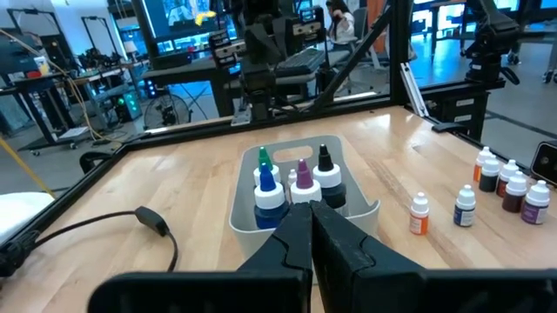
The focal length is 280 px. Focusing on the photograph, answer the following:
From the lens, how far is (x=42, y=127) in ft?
11.267

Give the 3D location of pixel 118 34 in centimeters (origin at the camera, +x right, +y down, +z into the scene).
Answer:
(-249.7, -192.7, 430.1)

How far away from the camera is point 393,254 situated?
0.065 meters

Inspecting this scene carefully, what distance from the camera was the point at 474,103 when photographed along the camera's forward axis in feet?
2.431

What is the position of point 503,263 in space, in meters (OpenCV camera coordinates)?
(0.217, 0.101, 0.272)

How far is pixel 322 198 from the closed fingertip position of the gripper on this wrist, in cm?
17.1

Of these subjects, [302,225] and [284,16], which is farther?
[284,16]

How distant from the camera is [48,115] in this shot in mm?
3534

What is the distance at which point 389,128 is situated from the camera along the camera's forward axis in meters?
0.611

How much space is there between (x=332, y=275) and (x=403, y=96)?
0.735 m

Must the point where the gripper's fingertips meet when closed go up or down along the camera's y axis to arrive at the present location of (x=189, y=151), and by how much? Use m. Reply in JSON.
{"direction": "up", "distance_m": 0.037}

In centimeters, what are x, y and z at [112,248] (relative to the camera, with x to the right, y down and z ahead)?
(-23.0, 12.2, 38.3)

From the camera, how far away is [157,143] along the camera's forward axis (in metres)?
0.739

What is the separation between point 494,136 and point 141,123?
393.8cm

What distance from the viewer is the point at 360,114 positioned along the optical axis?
0.724 m

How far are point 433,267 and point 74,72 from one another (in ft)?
14.920

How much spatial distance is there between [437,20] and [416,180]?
14.802 feet

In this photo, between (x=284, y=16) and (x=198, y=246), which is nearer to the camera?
(x=198, y=246)

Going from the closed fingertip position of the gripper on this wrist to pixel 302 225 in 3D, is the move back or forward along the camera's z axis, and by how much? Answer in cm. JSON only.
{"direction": "back", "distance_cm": 2.7}

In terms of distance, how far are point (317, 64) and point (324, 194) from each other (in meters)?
0.861

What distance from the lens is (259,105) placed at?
0.737 m

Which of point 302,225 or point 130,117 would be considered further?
point 130,117

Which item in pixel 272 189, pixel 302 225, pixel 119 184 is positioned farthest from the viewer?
pixel 119 184

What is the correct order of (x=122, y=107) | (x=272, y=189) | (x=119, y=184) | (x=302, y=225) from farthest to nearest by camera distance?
1. (x=122, y=107)
2. (x=119, y=184)
3. (x=272, y=189)
4. (x=302, y=225)

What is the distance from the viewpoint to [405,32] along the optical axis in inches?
26.09

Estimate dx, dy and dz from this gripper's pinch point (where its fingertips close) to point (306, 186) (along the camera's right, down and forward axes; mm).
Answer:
(14, 6, 148)

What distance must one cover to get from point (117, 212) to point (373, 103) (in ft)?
2.066
